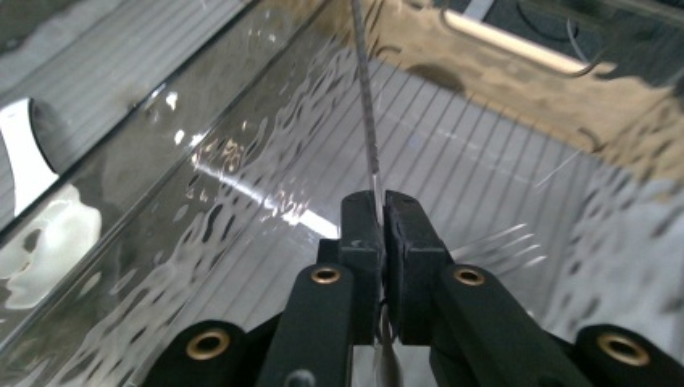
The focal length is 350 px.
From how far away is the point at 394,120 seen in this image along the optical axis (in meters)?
0.21

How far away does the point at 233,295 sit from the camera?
16.5cm

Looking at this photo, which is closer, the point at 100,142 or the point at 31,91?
the point at 100,142

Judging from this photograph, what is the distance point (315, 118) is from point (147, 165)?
9.8cm

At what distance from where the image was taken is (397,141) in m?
0.20

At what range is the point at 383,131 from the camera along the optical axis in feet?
0.68

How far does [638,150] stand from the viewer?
0.576 feet

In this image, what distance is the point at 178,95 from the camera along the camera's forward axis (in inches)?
5.14

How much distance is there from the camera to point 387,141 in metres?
0.20

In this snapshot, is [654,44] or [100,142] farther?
[654,44]

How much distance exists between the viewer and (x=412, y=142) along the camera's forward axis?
0.670ft

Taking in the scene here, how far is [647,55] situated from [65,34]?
0.34 meters

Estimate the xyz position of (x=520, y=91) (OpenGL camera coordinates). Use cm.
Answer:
(10.5, 6.0, -20.6)

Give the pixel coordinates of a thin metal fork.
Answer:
(365, 97)

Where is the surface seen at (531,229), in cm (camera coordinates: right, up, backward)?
(10.0, -1.9, -18.3)

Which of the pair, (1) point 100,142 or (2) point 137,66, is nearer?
(1) point 100,142

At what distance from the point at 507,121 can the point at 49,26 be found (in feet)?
0.98

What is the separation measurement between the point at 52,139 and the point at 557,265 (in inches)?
11.14
